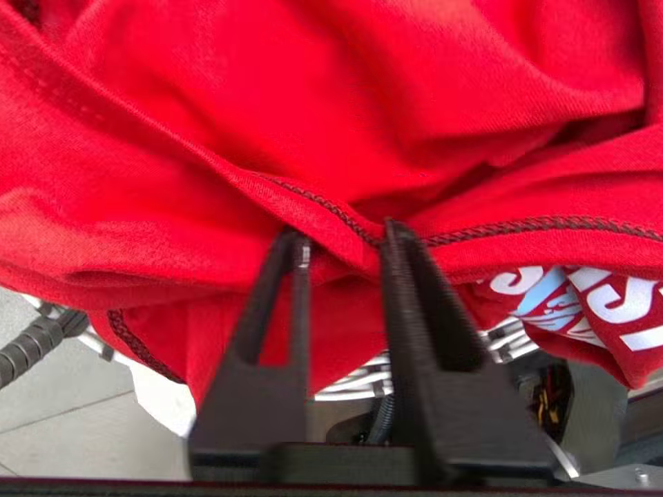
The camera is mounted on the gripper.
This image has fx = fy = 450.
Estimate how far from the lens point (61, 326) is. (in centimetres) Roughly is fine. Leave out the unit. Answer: 19
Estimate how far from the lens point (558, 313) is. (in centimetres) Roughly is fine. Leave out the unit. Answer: 15
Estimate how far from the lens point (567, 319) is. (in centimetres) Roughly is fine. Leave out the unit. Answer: 16
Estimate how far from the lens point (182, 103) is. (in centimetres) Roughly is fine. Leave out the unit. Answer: 11
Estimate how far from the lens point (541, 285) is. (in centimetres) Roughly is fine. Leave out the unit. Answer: 14
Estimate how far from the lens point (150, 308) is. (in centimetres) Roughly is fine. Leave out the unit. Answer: 15
